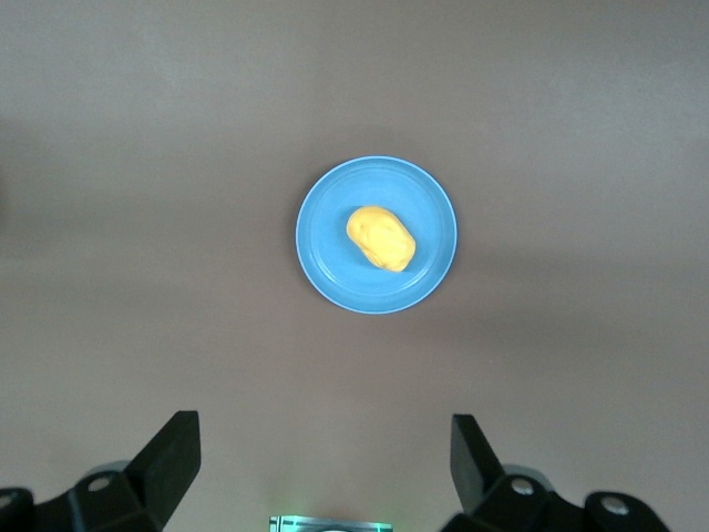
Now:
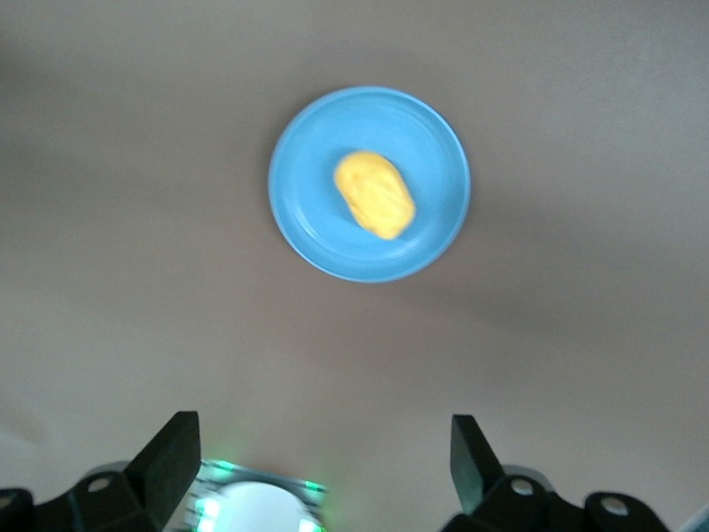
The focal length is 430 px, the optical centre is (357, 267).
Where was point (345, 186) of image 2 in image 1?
[356, 235]
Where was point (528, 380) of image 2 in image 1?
[552, 379]
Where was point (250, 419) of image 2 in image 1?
[309, 464]
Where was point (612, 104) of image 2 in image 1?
[552, 133]
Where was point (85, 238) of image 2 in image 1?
[152, 321]
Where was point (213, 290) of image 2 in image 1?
[261, 347]
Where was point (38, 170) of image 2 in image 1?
[112, 271]
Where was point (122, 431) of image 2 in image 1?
[195, 499]
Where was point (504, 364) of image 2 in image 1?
[526, 367]
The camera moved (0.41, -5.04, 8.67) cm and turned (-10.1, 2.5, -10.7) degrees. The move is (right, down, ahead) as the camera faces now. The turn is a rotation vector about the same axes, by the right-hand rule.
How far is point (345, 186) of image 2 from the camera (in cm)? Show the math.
Match in image 1: (356, 235)
Lens distortion: small
Corrected for the turn = (356, 235) rotated by (10.1, -2.5, 10.7) degrees = (350, 156)
Shift in y = 156 − 186 = -30 px
Pixels from centre = 156 − 267 = -111 px
Depth = (focal length × move down − pixels from centre × move ahead) / shift = (430 × (-5.04) − (-111) × 8.67) / (-30) = (-2167.2 − (-962.37)) / (-30) = -1204.83 / (-30) = 40.2 cm
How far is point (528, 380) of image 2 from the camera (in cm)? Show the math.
Match in image 1: (552, 379)
Lens distortion: small
Corrected for the turn = (552, 379) rotated by (10.1, -2.5, 10.7) degrees = (508, 330)
Shift in y = 330 − 380 = -50 px
Pixels from centre = 330 − 267 = 63 px
Depth = (focal length × move down − pixels from centre × move ahead) / shift = (430 × (-5.04) − 63 × 8.67) / (-50) = (-2167.2 − 546.21) / (-50) = -2713.41 / (-50) = 54.3 cm
